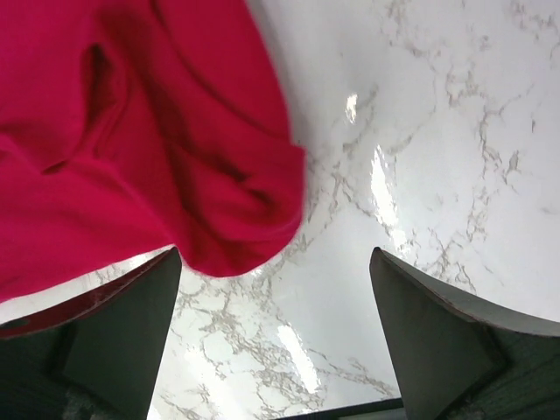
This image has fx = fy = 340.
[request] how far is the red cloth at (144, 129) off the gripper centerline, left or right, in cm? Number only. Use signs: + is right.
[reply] -7.7
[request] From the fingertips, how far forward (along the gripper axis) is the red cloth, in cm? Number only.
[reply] 8.8
